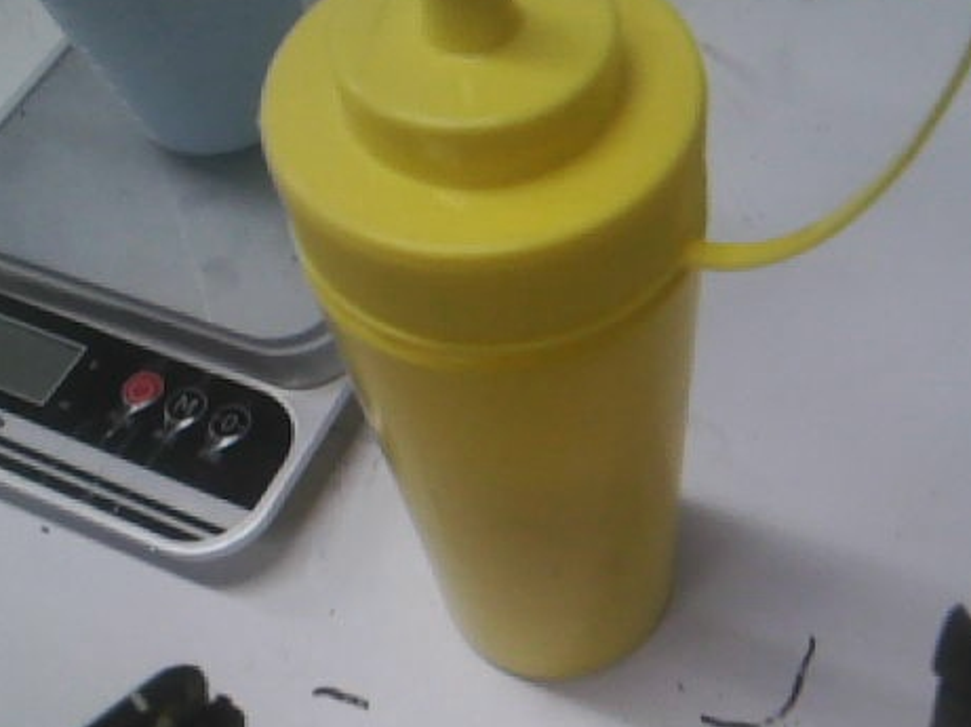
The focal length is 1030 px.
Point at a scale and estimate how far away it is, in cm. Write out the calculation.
Location: (112, 348)
Opposite edges: (29, 504), (218, 156)
Apparent span = √((218 − 29)² + (504 − 156)²) = 396 px
Real span ≈ 11.4 cm
Depth = focal length × real span ÷ apparent span = 1030 × 11.4 ÷ 396 = 29.7 cm
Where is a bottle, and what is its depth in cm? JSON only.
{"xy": [483, 131], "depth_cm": 12.3}
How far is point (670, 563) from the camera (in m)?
0.25
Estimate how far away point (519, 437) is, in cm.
16.3
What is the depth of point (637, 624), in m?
0.25
